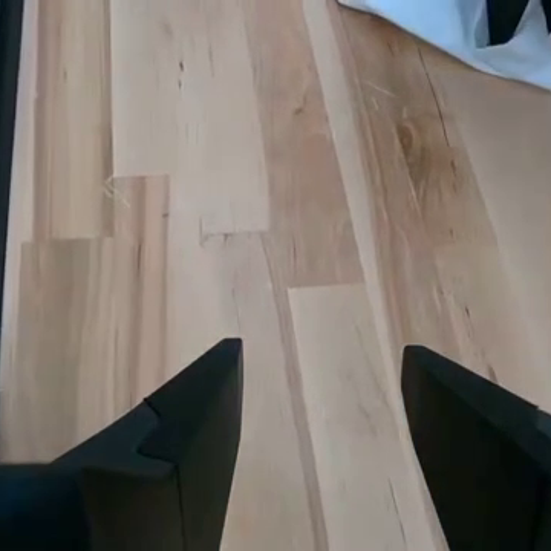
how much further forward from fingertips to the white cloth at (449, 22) About 11.1 inches
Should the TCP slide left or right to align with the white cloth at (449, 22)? Right
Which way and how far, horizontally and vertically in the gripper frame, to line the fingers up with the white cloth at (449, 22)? 4.2 inches to the right, then 4.0 inches up
